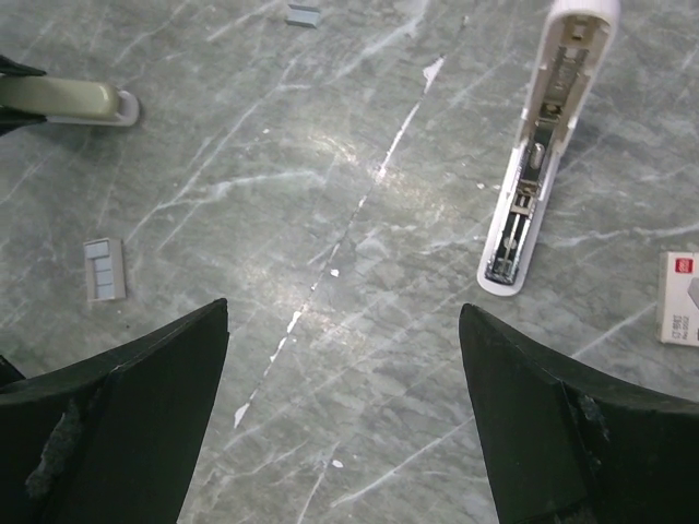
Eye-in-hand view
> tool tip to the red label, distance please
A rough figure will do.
22 cm
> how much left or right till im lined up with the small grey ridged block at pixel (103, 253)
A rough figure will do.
Left 22 cm
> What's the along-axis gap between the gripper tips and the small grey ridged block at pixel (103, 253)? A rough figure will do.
16 cm
